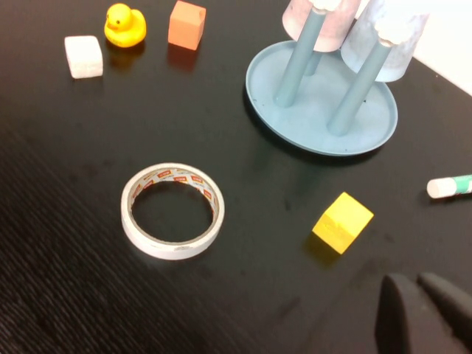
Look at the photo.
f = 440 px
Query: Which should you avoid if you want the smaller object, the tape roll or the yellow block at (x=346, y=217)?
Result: The tape roll
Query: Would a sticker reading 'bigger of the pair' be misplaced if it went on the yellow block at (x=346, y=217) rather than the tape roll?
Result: Yes
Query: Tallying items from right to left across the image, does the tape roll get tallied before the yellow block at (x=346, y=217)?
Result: No
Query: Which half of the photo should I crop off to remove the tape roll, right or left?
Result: Left
